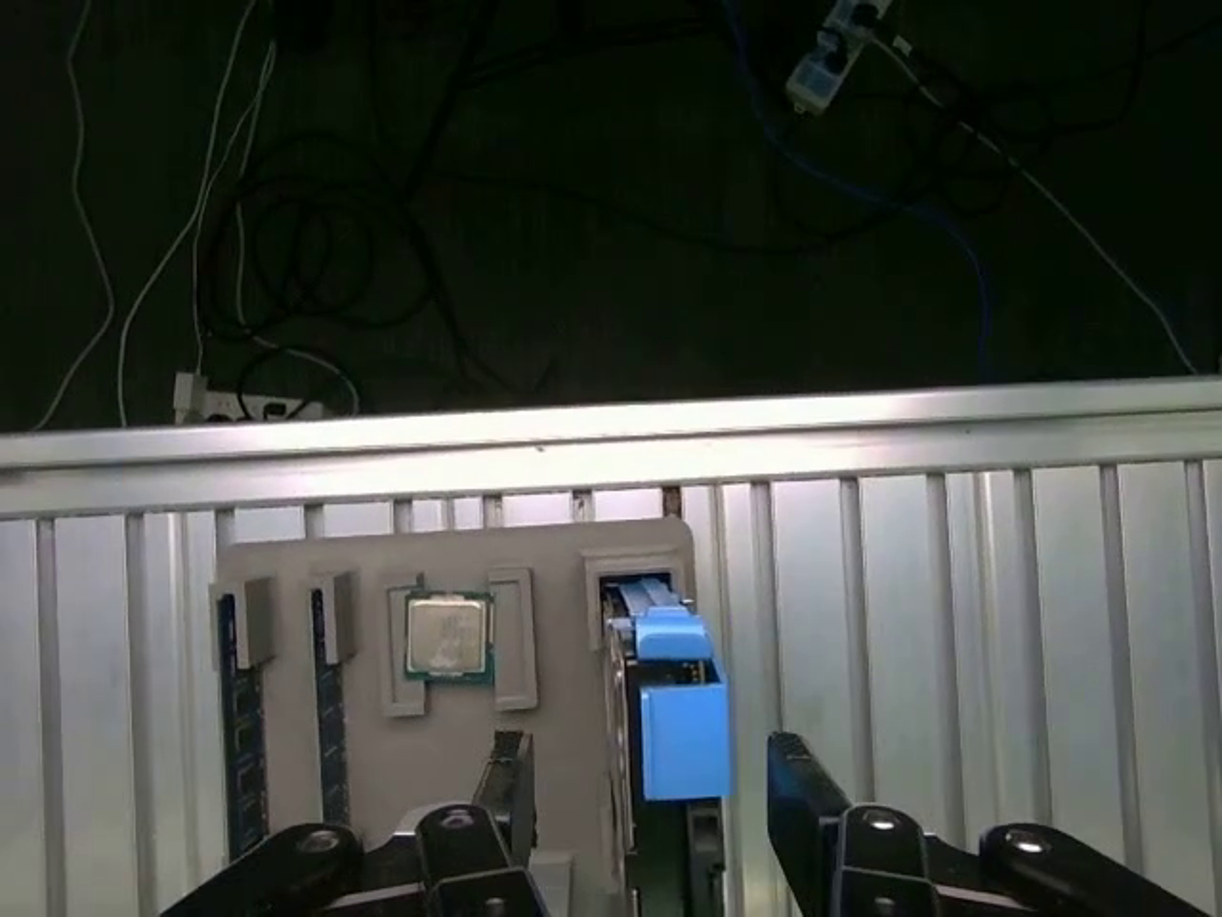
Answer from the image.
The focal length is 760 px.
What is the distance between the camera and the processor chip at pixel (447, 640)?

That's 31.4 centimeters.

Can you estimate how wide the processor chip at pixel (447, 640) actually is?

Around 3.5 centimeters, I'd say.

